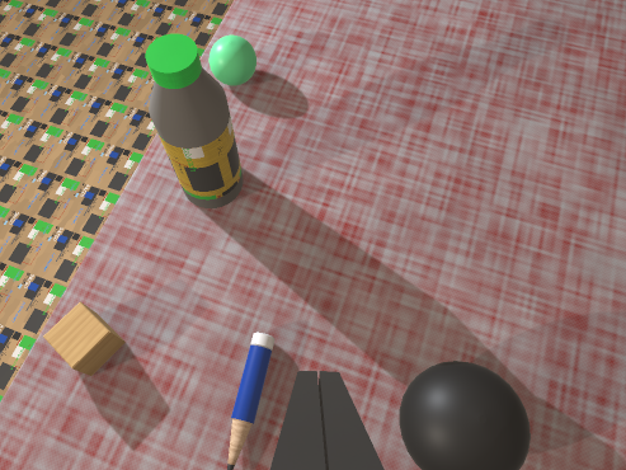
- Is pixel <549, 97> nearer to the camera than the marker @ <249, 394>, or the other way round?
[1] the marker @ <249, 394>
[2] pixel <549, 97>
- [1] the marker @ <249, 394>
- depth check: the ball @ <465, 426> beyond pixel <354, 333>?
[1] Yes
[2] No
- [2] No
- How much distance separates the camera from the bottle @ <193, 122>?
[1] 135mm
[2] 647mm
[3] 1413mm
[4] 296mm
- [4] 296mm
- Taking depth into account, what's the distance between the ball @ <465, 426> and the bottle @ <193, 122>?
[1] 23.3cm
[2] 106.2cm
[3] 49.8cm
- [1] 23.3cm
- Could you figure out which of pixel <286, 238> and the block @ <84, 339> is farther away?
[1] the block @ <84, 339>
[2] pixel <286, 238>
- [2] pixel <286, 238>
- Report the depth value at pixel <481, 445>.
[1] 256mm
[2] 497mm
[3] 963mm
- [1] 256mm
